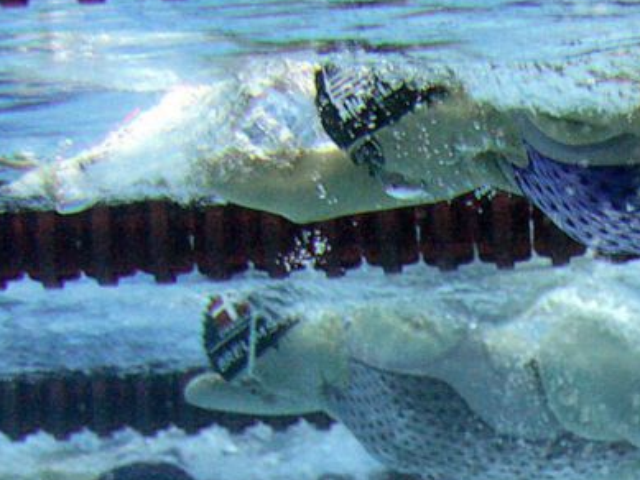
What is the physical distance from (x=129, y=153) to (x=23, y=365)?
7.21m

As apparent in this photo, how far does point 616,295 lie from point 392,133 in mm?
8341

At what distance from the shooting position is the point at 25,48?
10.6 meters

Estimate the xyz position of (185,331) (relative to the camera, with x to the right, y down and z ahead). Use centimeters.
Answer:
(-97, 65, 1899)

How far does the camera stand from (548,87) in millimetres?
11086

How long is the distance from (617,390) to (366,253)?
4.94ft

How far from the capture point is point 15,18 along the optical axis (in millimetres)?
9804

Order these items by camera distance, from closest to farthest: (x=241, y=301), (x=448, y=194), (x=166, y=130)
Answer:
1. (x=448, y=194)
2. (x=166, y=130)
3. (x=241, y=301)

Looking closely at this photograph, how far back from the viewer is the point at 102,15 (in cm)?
976

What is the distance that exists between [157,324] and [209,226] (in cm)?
484

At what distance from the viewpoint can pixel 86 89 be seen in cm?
1191

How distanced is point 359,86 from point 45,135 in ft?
10.0

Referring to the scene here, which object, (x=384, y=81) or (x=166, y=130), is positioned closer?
(x=384, y=81)

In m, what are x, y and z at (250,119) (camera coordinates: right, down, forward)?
(-0.31, -0.55, 11.96)

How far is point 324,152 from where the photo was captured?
1011cm

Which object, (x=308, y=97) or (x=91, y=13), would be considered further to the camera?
(x=308, y=97)

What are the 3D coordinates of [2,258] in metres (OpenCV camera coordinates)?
(-1.70, 0.10, 14.28)

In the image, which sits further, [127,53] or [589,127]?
[127,53]

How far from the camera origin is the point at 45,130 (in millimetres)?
12907

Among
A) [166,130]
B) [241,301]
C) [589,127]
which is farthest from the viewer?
[241,301]

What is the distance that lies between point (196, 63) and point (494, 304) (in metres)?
5.50

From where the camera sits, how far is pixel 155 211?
13713 mm

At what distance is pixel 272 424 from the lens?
1996 cm
